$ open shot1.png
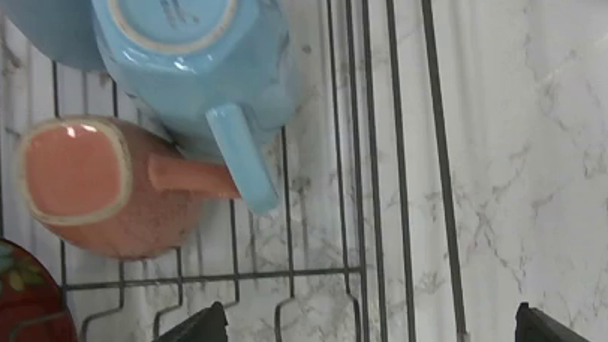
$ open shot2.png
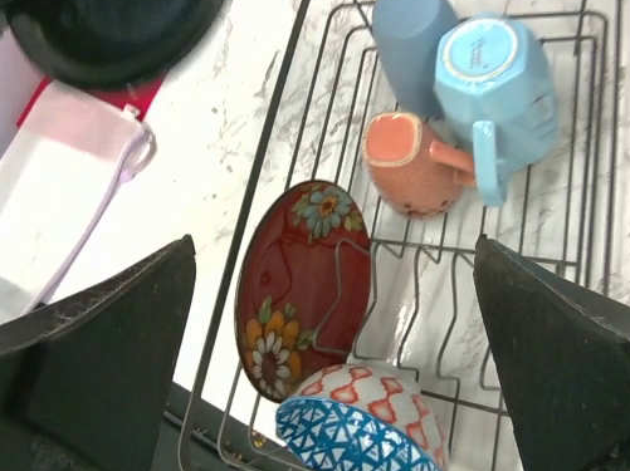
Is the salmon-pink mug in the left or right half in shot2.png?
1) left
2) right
2

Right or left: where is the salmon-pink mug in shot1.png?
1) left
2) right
1

